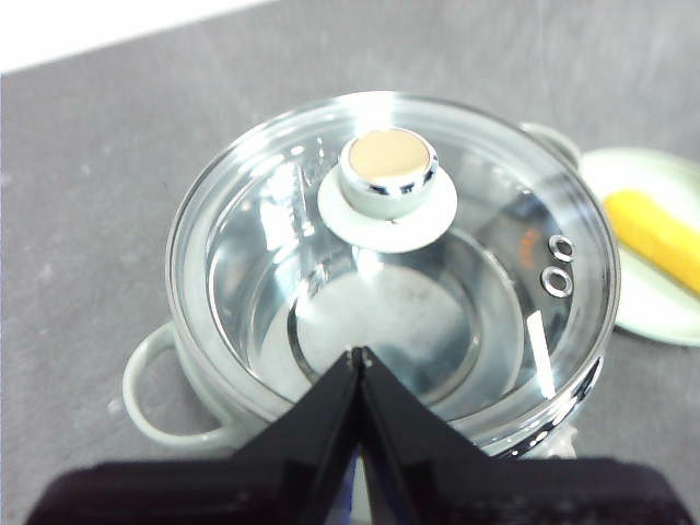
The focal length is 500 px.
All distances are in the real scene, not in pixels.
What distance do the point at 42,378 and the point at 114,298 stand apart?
0.263 ft

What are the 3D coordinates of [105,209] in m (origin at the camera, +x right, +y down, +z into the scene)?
(-0.245, -0.052, 0.484)

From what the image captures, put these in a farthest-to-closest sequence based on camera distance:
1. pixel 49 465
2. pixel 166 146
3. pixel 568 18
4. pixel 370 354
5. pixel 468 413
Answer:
pixel 568 18, pixel 166 146, pixel 49 465, pixel 468 413, pixel 370 354

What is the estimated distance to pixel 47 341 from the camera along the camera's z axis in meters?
0.398

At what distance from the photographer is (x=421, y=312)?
38.8 centimetres

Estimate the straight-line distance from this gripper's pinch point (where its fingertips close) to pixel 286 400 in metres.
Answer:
0.102

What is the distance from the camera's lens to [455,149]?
338mm

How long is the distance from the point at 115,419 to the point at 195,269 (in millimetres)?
162

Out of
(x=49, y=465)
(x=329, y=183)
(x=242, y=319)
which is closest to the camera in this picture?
(x=329, y=183)

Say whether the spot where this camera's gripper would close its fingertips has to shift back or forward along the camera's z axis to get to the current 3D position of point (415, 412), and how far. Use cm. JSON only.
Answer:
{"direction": "back", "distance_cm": 3.9}

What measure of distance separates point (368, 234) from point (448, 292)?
174 millimetres

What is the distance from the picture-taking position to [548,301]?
11.69 inches

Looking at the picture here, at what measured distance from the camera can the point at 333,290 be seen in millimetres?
399

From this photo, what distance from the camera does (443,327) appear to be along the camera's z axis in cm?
38.0

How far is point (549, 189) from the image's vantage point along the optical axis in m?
0.308

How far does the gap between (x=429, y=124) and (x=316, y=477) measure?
0.301 meters

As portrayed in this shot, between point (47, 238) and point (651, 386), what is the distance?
20.66 inches

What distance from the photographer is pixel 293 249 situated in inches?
14.23

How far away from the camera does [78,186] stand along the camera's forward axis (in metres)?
0.503

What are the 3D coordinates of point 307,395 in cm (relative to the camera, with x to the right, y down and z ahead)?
(-1.0, 2.7, 10.2)

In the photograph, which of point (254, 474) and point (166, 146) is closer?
point (254, 474)

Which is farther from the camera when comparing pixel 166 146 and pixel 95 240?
pixel 166 146

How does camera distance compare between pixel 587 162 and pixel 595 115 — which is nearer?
pixel 587 162

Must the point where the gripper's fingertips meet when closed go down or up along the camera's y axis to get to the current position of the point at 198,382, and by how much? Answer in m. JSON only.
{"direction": "down", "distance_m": 0.032}

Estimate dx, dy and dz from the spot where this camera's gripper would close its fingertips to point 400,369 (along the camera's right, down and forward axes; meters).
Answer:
(0.031, 0.050, 0.229)

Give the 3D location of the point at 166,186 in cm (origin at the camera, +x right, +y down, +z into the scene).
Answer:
(-19.3, -7.7, 50.2)

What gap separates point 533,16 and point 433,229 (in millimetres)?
581
